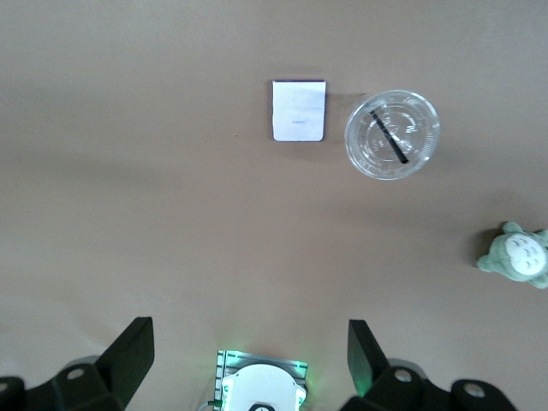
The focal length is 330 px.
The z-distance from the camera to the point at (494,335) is 64.3 cm.
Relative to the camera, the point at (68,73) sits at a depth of 49.0 cm.
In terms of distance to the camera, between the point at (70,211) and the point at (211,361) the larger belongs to the point at (211,361).
